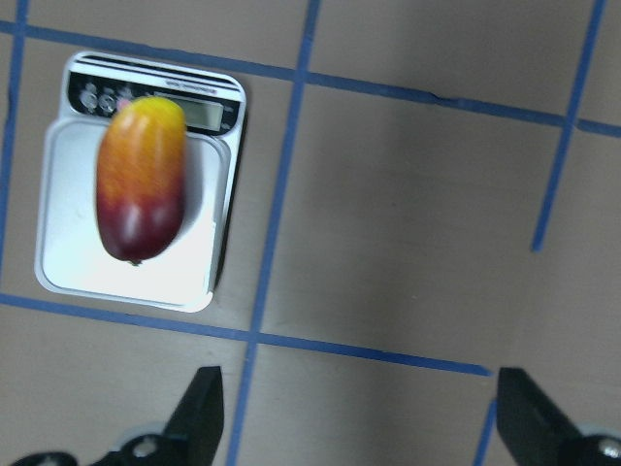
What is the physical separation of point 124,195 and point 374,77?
222 millimetres

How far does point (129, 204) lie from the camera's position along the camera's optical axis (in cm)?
31.8

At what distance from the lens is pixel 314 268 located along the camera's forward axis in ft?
1.360

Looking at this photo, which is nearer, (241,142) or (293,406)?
(241,142)

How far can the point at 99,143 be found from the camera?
0.357 m

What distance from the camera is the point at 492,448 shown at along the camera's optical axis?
17.95 inches

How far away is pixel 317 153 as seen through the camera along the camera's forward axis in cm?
39.6

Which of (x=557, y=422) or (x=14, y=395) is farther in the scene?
(x=14, y=395)

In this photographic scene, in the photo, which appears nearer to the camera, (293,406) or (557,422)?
(557,422)

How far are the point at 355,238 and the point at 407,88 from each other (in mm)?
137

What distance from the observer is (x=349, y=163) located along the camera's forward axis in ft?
1.308

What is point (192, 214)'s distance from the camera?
1.214ft

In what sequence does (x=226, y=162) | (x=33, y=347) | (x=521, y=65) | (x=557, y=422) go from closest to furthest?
(x=557, y=422), (x=226, y=162), (x=521, y=65), (x=33, y=347)

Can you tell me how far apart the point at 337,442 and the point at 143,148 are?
328 millimetres

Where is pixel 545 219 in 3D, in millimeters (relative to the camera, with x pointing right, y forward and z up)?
(208, 415, 11)

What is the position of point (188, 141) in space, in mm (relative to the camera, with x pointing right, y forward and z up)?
(-102, 358, 71)

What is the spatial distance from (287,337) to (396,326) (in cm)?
10.3

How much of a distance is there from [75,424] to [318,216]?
12.10 inches

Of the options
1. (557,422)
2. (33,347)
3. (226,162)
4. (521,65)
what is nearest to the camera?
(557,422)

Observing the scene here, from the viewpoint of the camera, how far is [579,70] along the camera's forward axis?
1.285 ft

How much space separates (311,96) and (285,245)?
5.17 inches

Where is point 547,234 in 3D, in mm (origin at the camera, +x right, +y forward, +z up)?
(211, 418, -3)

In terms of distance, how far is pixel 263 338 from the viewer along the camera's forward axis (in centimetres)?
42.4
